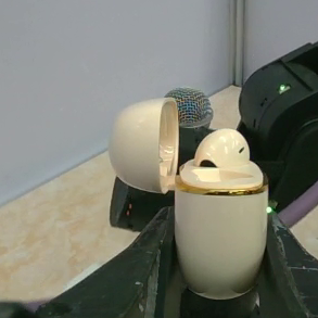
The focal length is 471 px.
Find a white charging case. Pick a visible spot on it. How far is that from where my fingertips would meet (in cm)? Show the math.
Where the fingertips would meet: at (218, 223), depth ≈ 14.9 cm
White charging case: at (218, 244), depth ≈ 10.4 cm
Forward = object depth - fingertip depth = 10.4 - 14.9 = -4.5 cm
Right of the fingertips ≈ 0.0 cm
Down from the fingertips ≈ -0.1 cm
Total distance = √(forward² + right² + down²) = √((-4.5)² + 0.0² + (-0.1)²) = 4.5 cm
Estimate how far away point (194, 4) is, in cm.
93.9
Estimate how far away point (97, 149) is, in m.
0.834
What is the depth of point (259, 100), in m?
0.289
